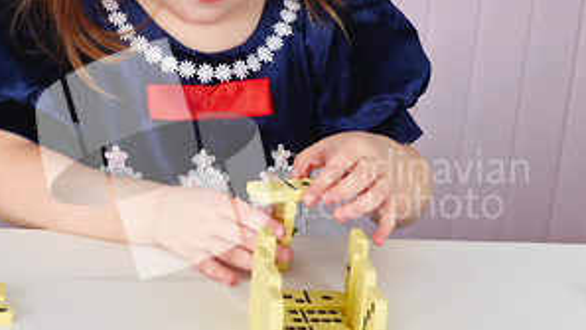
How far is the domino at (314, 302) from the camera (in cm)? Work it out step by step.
Edges: (283, 300), (346, 301)
Real size ≈ 5.1 cm
Size in the image = sqrt((346 - 283)^2 + (301 - 300)^2) = 63 px
Focal length ≈ 990 px
Distance from the camera = focal length * real size / size in the image = 990 * 5.1 / 63 = 80.1 cm
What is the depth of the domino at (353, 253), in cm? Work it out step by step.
Edges: (359, 228), (348, 314)
Real size ≈ 6.9 cm
Size in the image = sqrt((359 - 348)^2 + (314 - 228)^2) = 87 px
Distance from the camera = focal length * real size / size in the image = 990 * 6.9 / 87 = 78.5 cm
